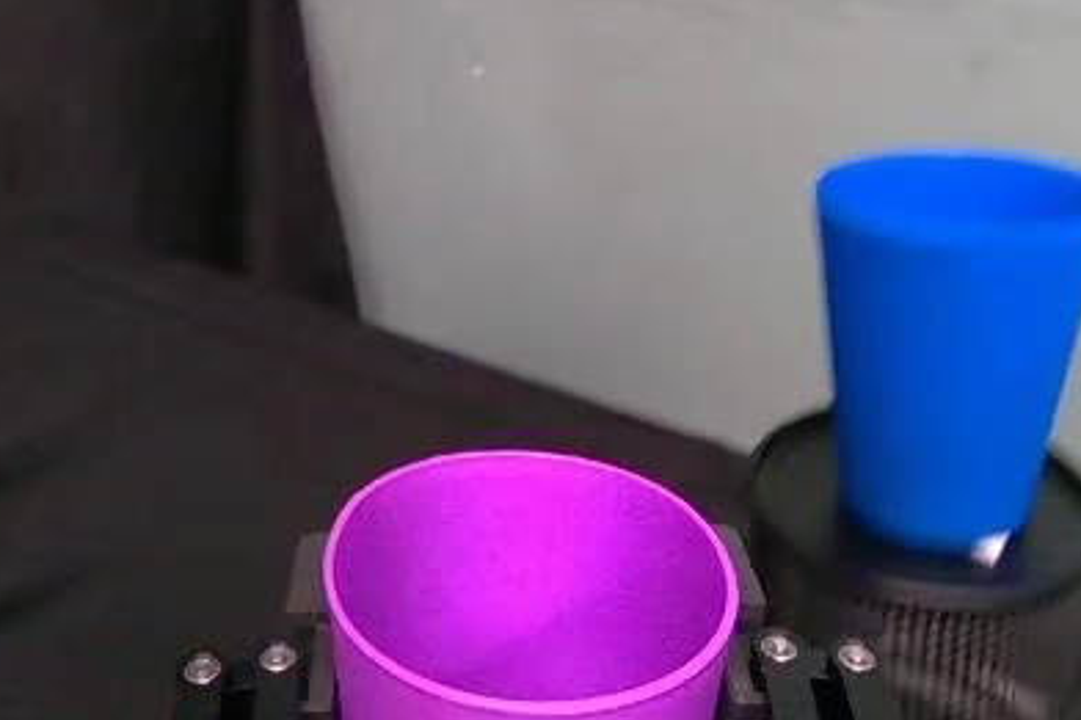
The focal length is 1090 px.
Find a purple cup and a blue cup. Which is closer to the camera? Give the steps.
Purple cup: at (530, 602), depth ≈ 16.6 cm
Blue cup: at (958, 255), depth ≈ 22.2 cm
Depths: 16.6 < 22.2
Closer to the camera: purple cup
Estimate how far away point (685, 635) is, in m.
0.151
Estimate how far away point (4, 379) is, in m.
0.589
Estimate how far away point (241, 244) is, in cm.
101.1
